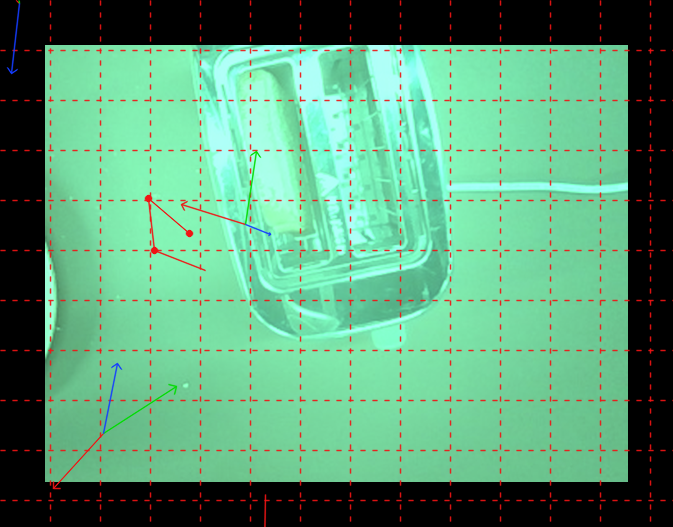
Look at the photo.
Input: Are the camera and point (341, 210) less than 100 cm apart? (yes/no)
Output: Yes.
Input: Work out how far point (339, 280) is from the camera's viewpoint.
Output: 45.7 cm.
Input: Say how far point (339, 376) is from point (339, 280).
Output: 21.6 cm.
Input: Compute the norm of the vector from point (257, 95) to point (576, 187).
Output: 34.2 cm.
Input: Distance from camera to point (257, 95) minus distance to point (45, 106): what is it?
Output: -16.4 cm.
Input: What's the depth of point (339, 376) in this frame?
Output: 64.8 cm.
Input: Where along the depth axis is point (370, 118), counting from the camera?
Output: 44.1 cm.
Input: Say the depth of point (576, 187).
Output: 62.8 cm.
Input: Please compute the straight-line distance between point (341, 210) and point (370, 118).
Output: 6.5 cm.
